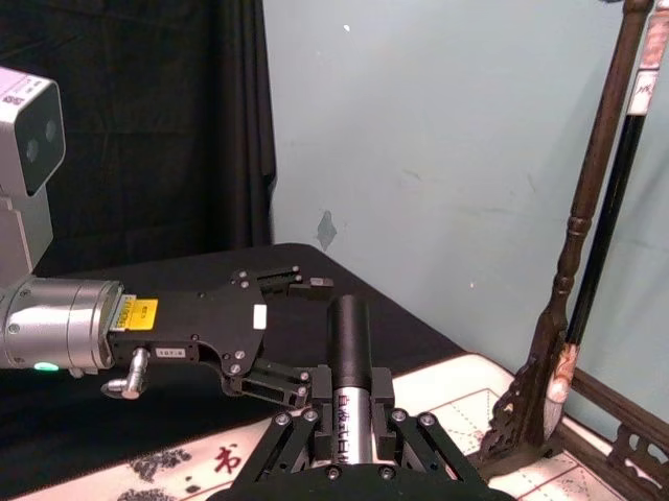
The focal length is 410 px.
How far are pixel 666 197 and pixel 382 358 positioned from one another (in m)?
0.29

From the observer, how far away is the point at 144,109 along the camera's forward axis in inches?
29.99

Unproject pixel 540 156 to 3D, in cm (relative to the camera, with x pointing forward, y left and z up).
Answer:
(37.3, -19.0, 8.6)

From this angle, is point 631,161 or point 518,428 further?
point 518,428

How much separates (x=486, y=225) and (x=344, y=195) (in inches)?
10.98

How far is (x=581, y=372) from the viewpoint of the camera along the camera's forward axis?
0.27 metres

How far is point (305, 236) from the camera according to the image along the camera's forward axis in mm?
808

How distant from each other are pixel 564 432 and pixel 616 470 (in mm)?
33

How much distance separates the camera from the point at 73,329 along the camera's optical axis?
238 millimetres

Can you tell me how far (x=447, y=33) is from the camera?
0.44 metres

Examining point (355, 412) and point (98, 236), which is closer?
point (355, 412)

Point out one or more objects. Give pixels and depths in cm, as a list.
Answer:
- grey printed barrel (350, 419): 15.1 cm

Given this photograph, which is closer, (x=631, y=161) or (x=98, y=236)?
(x=631, y=161)

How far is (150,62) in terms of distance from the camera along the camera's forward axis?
74.3 cm

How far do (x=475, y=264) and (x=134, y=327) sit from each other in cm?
34.6

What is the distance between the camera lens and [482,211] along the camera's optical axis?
17.19 inches

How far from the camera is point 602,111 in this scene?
22.9cm

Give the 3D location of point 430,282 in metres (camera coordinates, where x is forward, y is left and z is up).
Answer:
(0.520, -0.124, -0.040)
